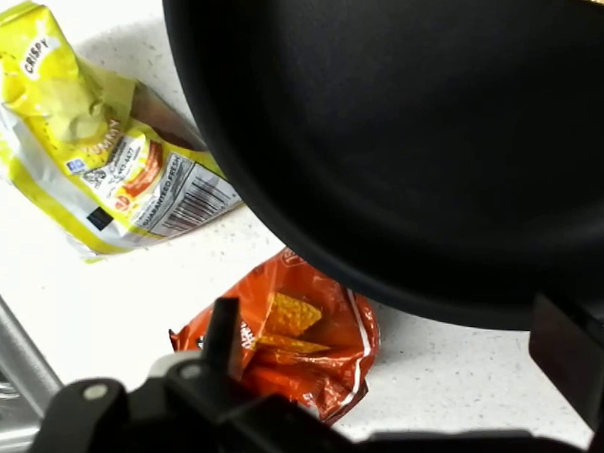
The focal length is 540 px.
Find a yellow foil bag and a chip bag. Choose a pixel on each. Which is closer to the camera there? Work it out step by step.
Yellow foil bag: at (29, 113), depth ≈ 23.4 cm
Chip bag: at (308, 320), depth ≈ 27.8 cm
Compare the depths: 23.4 < 27.8
Answer: yellow foil bag
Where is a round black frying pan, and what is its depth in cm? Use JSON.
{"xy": [456, 144], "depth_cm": 25.6}
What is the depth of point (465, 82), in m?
0.245
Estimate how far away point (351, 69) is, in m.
0.253
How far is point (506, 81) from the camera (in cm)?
24.1
